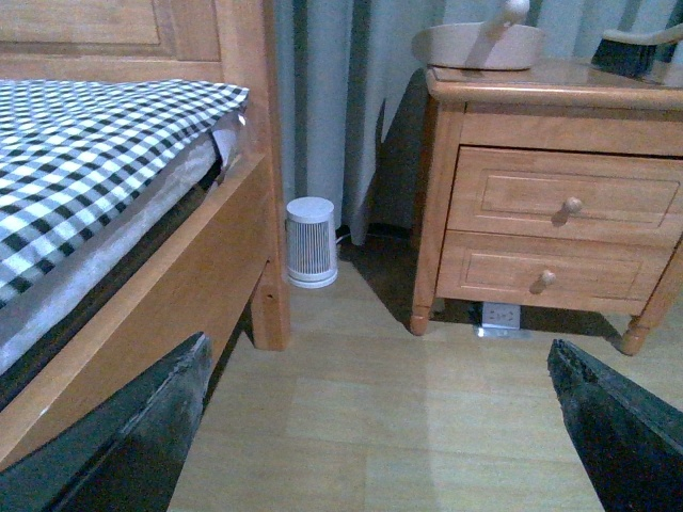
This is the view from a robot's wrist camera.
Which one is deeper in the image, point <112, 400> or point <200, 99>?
point <200, 99>
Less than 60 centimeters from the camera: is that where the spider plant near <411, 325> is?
I'd need a view that shows the spider plant, and this one doesn't.
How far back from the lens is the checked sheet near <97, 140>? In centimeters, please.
31.3 centimeters
